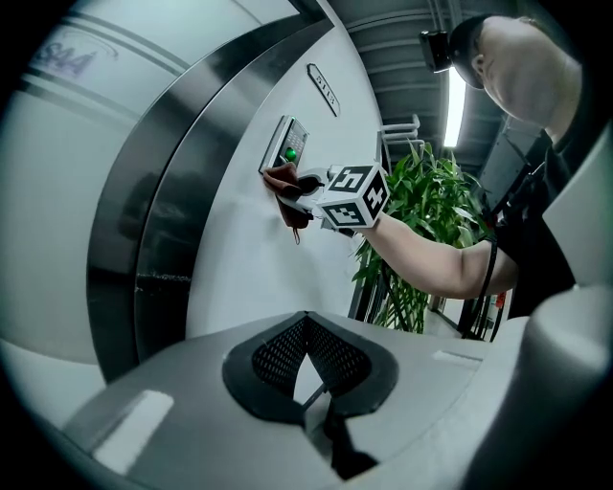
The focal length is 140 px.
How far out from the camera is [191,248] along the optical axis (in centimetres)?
18.2

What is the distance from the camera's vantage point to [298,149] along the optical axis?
32.8cm

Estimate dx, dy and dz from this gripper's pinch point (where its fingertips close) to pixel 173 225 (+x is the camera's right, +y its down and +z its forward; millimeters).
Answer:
(-196, -79, 51)

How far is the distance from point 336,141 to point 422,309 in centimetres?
86.2

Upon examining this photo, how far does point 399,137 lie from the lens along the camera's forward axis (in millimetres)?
1483

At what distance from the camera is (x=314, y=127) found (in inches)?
16.67

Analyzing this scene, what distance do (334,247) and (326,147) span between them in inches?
15.98

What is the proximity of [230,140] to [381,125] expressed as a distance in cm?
219.5

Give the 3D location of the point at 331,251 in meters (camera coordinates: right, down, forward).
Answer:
(0.106, 0.034, 0.604)

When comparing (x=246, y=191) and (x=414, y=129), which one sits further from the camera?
(x=414, y=129)

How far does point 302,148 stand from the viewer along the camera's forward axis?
0.339 meters

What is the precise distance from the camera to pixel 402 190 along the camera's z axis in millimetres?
553

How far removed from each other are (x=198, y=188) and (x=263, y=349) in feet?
0.757

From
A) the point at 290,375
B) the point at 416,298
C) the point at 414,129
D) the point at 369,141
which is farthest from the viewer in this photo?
the point at 414,129

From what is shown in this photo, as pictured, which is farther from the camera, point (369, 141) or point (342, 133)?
point (369, 141)

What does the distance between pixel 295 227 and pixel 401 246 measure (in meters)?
0.213

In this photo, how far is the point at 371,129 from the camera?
1029mm

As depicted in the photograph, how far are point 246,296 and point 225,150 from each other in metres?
0.292

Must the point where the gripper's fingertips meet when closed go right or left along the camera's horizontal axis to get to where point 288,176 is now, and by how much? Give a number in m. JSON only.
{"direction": "left", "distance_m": 0.041}

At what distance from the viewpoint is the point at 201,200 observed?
18.7 centimetres

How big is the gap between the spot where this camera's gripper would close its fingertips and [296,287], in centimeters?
34.0

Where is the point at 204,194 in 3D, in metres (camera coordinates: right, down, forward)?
(-0.157, -0.074, 0.189)

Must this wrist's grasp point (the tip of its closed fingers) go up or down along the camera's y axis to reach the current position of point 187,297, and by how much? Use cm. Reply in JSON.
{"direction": "down", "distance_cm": 3.1}

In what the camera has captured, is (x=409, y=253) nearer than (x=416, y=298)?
Yes

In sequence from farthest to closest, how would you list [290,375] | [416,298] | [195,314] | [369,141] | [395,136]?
1. [395,136]
2. [369,141]
3. [416,298]
4. [195,314]
5. [290,375]

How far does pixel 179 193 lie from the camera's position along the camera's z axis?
0.529 ft

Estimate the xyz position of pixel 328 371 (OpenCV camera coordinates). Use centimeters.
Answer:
(1.4, 8.6, 7.7)
